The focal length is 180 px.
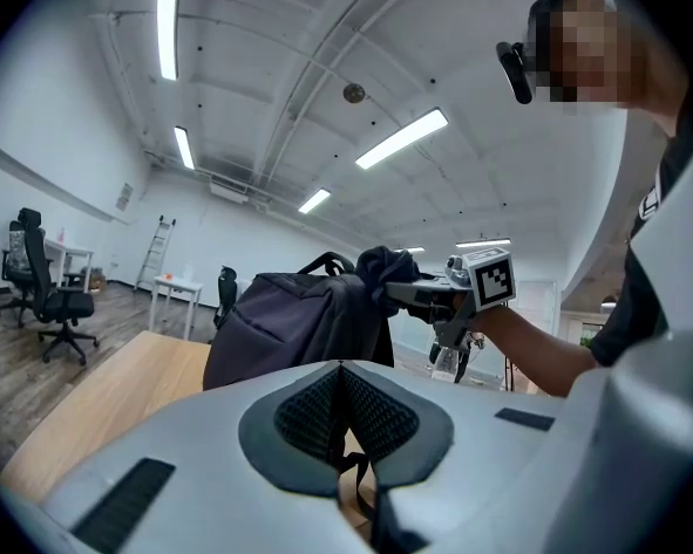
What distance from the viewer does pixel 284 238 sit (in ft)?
14.889

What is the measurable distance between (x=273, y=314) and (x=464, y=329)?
11.47 inches

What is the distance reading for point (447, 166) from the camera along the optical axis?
8.771ft

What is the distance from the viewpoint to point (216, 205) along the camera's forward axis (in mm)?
3603

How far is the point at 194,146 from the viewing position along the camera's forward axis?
2515mm

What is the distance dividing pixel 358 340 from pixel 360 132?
3.235 meters

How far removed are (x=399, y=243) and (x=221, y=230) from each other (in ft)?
17.555

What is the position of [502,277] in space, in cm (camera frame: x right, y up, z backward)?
(20.1, 0.0, -18.9)

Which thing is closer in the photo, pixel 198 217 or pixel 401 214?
pixel 198 217

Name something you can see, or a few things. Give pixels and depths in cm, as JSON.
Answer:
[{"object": "backpack", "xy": [285, 321], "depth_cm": 23.4}]

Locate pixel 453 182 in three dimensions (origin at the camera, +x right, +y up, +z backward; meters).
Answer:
(2.133, 1.878, -3.002)

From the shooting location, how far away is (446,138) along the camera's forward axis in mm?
2116

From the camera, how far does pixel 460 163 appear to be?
2500mm

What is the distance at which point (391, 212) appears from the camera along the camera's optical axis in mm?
4685

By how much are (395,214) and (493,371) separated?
191.71 inches

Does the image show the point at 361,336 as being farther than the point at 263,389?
Yes

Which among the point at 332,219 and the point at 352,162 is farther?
the point at 332,219

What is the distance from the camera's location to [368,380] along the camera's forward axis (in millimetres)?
85
